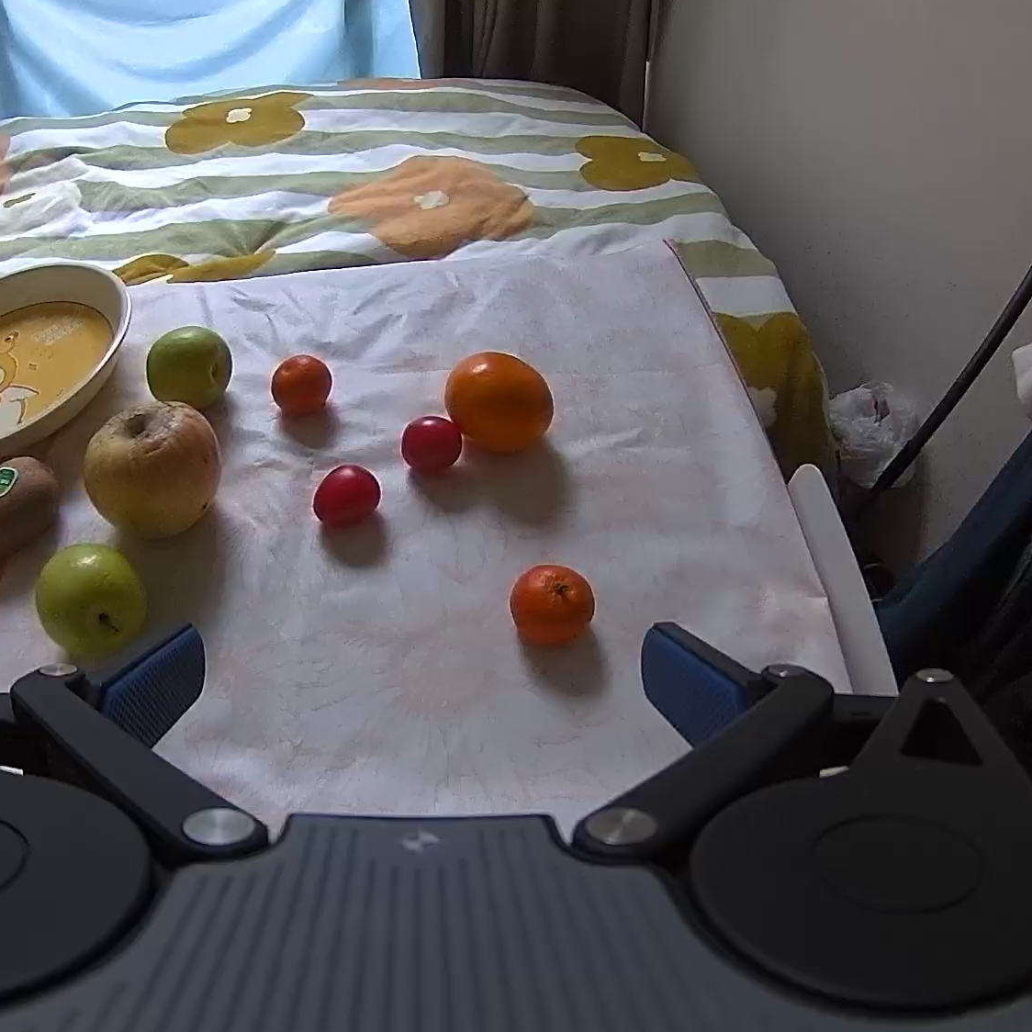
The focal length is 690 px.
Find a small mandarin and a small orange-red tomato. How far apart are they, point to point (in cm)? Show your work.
Small mandarin: at (552, 605), depth ≈ 30.0 cm
Small orange-red tomato: at (301, 385), depth ≈ 39.4 cm
Gap across the image ≈ 16.9 cm
Depth gap = 39.4 - 30.0 = 9.4 cm
Straight-line distance = sqrt(gap across the image^2 + depth gap^2) = sqrt(16.9^2 + 9.4^2) = 19.3 cm
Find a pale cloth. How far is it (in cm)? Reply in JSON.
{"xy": [455, 316], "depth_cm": 47.4}
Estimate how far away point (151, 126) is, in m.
1.116
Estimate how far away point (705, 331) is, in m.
0.457
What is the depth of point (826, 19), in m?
0.737
